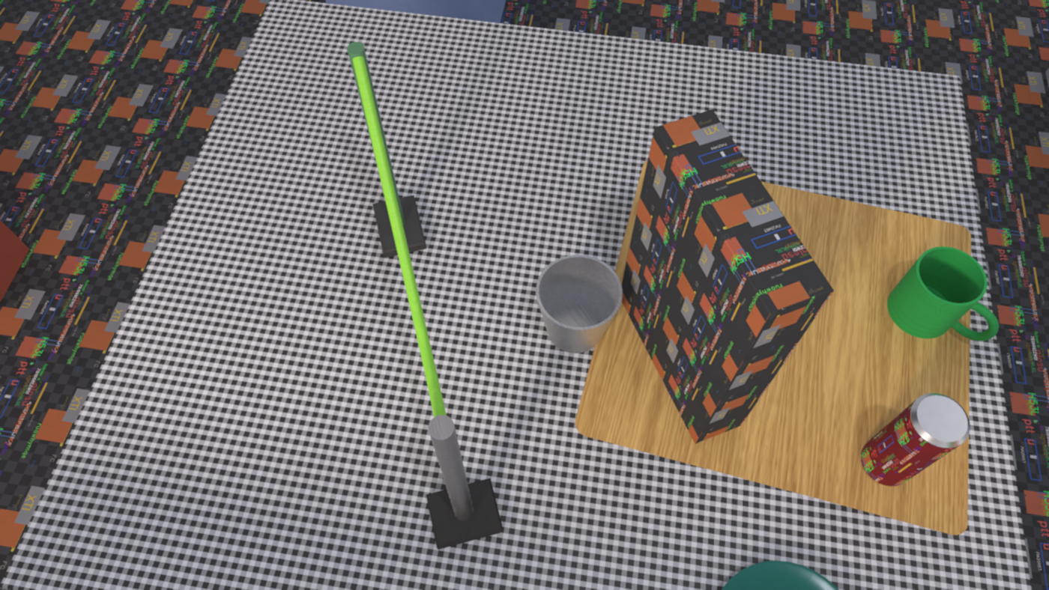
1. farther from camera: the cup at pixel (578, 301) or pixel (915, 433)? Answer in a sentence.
Comparing the cup at pixel (578, 301) with pixel (915, 433), the object at greater depth is the cup at pixel (578, 301).
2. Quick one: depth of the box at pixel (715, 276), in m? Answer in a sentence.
The box at pixel (715, 276) is at a depth of 0.66 meters.
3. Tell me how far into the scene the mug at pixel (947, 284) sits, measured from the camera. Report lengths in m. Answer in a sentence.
The depth of the mug at pixel (947, 284) is 0.92 meters.
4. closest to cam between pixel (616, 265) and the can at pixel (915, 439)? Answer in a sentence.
In the depth comparison of pixel (616, 265) and the can at pixel (915, 439), the closer one is the can at pixel (915, 439).
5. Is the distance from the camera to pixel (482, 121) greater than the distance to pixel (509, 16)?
No.
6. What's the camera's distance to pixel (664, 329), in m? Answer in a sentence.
The distance from the camera to pixel (664, 329) comes out to 0.82 meters.
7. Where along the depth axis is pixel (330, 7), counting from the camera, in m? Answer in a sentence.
From where the picture was taken, pixel (330, 7) is about 1.18 meters away.
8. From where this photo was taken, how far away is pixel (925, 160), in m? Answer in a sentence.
The camera is separated from pixel (925, 160) by 1.04 meters.
